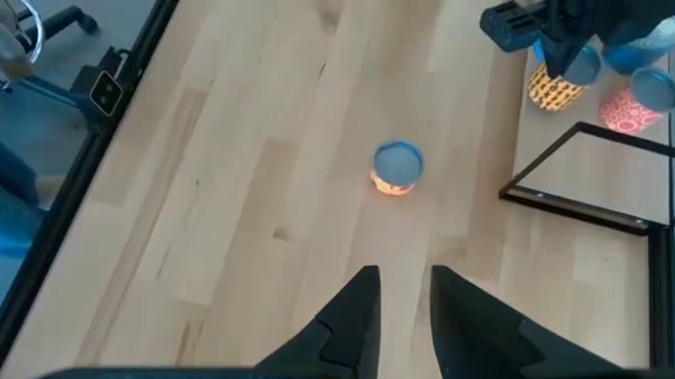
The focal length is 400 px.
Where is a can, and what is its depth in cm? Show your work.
Position in the image: (641, 104)
Opposite edges: (625, 88), (658, 120)
Size in pixels = sqrt((658 - 625)^2 + (120 - 88)^2) = 46 px
Real size ≈ 5.6 cm
Distance = focal length * real size / size in pixels = 400 * 5.6 / 46 = 48.7 cm
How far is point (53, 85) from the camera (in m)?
1.302
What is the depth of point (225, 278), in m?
0.469
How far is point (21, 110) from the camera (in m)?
1.354
